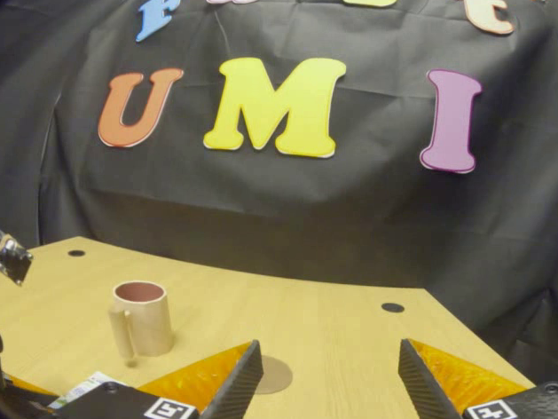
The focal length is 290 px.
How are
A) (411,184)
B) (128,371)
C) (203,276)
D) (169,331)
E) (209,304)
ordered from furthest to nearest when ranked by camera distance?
(203,276) → (411,184) → (209,304) → (169,331) → (128,371)

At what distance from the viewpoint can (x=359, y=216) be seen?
689 millimetres

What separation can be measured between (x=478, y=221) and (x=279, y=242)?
54.1cm

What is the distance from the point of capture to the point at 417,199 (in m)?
0.643

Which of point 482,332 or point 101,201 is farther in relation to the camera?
point 101,201

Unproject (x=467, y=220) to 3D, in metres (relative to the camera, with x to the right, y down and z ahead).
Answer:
(0.486, 0.030, 0.616)

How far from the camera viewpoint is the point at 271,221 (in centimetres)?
74.3

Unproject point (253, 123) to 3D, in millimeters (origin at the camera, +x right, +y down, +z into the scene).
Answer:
(-77, -262, 739)

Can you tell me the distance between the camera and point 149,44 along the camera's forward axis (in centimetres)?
81.8

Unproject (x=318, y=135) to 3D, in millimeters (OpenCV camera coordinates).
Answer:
(97, -215, 697)

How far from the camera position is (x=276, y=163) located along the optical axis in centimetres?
73.0

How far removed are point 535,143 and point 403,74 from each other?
0.440 m

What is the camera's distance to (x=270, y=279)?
752 mm

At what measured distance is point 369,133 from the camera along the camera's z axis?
0.660 meters

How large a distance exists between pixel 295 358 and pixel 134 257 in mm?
635

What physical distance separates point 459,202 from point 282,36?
2.459 feet

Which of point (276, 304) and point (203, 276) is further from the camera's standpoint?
point (203, 276)

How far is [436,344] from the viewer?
399mm

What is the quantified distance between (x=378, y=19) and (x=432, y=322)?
3.165ft

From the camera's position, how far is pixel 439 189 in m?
0.623

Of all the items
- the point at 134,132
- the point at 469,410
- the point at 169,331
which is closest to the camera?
the point at 469,410

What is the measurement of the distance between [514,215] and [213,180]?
83.4 centimetres
